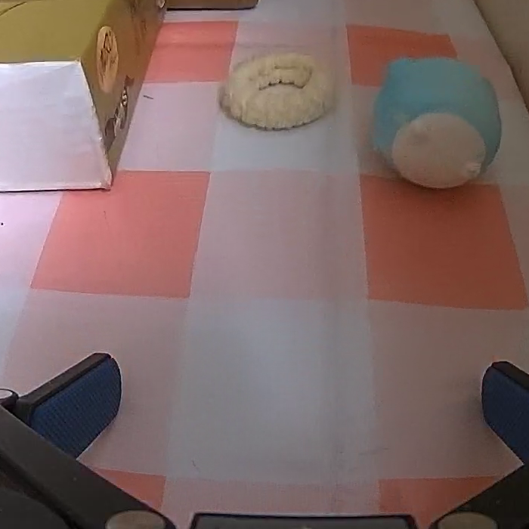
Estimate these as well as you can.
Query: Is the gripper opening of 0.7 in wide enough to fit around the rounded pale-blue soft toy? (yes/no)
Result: No
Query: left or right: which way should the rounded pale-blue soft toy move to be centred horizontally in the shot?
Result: Left
